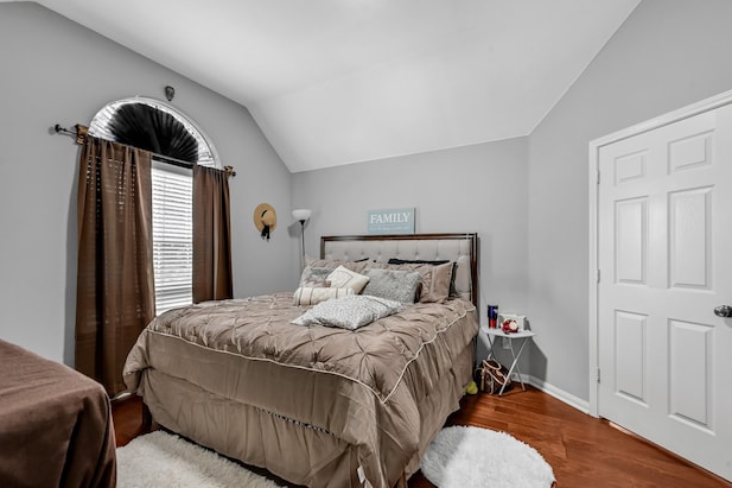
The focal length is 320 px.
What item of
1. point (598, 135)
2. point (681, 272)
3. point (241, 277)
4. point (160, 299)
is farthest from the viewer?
point (241, 277)

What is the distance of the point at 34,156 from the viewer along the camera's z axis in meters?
2.24

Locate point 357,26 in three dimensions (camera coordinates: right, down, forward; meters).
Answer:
(-0.06, -1.64, 2.42)

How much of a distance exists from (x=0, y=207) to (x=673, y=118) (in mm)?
4275

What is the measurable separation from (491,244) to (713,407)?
182 cm

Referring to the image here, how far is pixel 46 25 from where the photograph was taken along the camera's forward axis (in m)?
2.29

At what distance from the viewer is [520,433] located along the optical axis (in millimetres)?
2109

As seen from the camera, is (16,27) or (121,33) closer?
(16,27)

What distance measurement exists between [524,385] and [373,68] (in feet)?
10.7

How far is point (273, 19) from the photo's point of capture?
2.37 meters

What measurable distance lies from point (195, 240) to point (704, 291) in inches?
155

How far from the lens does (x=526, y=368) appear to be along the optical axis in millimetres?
2982

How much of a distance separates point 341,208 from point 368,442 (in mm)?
3106

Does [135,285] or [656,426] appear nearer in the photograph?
[656,426]

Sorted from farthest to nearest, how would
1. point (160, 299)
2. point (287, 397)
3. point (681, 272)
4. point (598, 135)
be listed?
point (160, 299) > point (598, 135) > point (681, 272) > point (287, 397)

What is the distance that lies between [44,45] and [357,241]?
297cm

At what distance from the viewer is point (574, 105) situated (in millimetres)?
2571

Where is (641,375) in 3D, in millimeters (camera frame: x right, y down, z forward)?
(1857, 888, 2106)

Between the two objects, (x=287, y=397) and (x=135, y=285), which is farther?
(x=135, y=285)

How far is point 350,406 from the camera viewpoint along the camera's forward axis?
131cm

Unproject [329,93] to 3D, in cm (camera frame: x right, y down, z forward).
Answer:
(-38, -157, 333)

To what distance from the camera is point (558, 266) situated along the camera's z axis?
2.70 meters

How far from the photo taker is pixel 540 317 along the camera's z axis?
2851 mm
